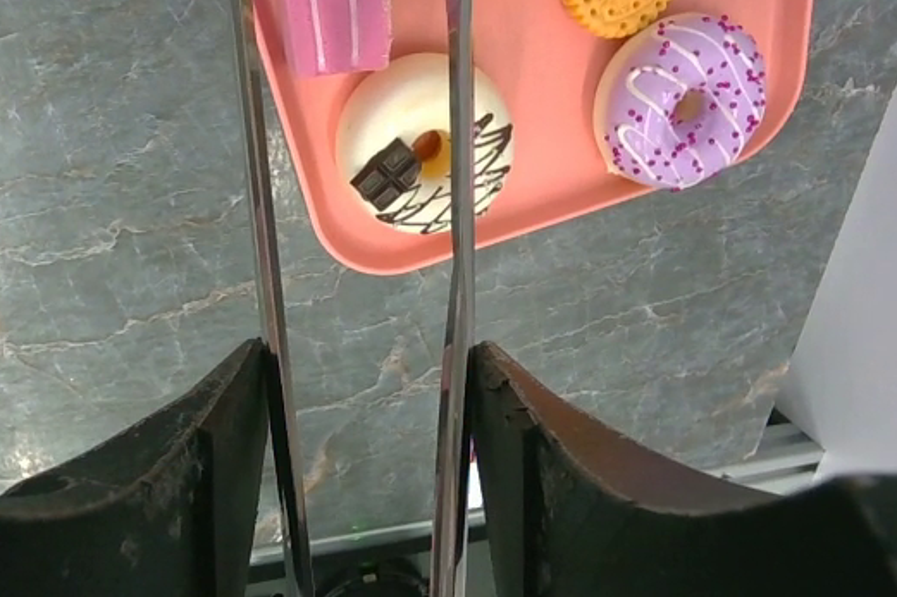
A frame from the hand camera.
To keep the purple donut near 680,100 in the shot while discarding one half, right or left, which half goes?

Left.

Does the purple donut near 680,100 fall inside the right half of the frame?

Yes.

